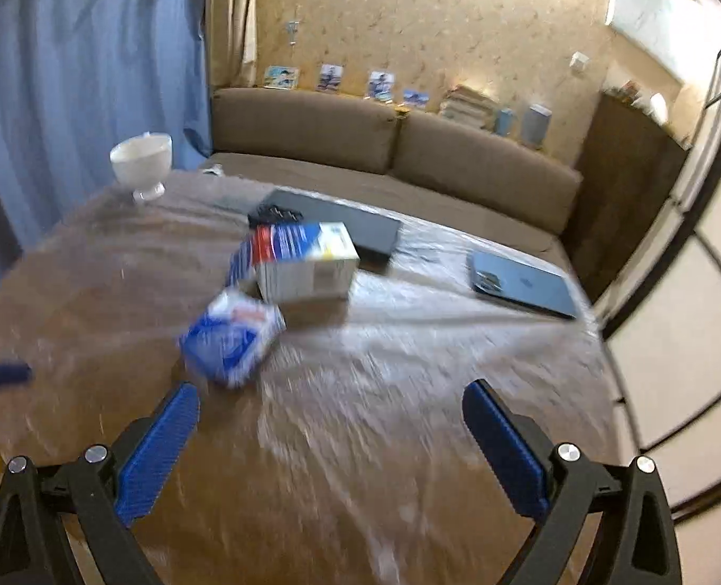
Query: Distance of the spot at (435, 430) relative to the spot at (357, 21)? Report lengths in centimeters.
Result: 176.7
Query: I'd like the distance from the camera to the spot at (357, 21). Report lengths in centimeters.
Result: 121.7
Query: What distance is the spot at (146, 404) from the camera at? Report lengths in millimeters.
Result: 182
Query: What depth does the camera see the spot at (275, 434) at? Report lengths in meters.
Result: 0.191
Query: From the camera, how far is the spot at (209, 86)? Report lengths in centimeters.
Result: 126.1
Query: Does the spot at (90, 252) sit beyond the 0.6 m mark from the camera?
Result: no
